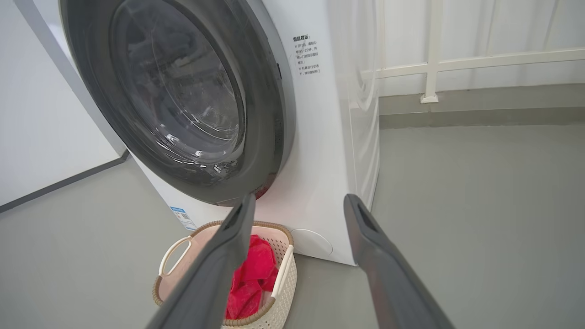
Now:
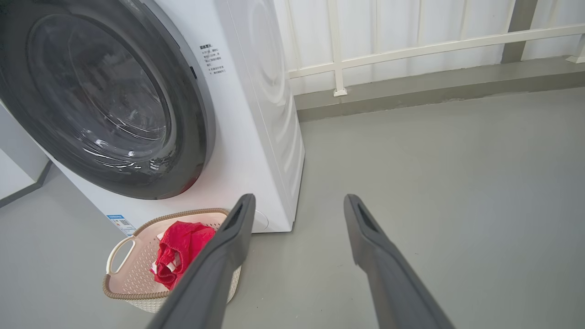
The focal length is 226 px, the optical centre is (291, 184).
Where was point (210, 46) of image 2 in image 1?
[307, 38]
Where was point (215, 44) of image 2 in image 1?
[313, 35]
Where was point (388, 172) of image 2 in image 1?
[492, 210]
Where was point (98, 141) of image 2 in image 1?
[169, 136]
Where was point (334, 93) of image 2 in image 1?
[422, 99]
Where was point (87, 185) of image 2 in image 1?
[155, 178]
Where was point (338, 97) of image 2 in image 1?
[427, 104]
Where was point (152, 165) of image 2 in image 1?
[216, 167]
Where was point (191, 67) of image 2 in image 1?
[277, 64]
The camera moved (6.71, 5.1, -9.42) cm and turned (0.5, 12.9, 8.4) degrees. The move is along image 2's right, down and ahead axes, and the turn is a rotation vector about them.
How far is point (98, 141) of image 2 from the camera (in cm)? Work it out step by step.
Match in image 1: (169, 136)
Lens distortion: small
Corrected for the turn = (169, 136) rotated by (-0.5, -12.9, -8.4) degrees = (86, 156)
Shift in y = 156 - 141 = 15 px
Pixels from centre = 156 - 184 = -28 px
Depth = (focal length · move down - pixels from centre · move ahead) / shift = (226 · 5.1 - (-28) · (-9.42)) / 15 = (1152.6 - 263.76) / 15 = 888.84 / 15 = 59.3 cm
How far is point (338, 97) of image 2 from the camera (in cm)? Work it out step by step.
Match in image 1: (427, 104)
Lens distortion: small
Corrected for the turn = (427, 104) rotated by (-0.5, -12.9, -8.4) degrees = (354, 100)
Shift in x = 354 - 338 = 16 px
Pixels from centre = 354 - 291 = 63 px
Depth = (focal length · move right - pixels from centre · move ahead) / shift = (226 · 6.71 - 63 · (-9.42)) / 16 = (1516.46 - (-593.46)) / 16 = 2109.92 / 16 = 131.9 cm
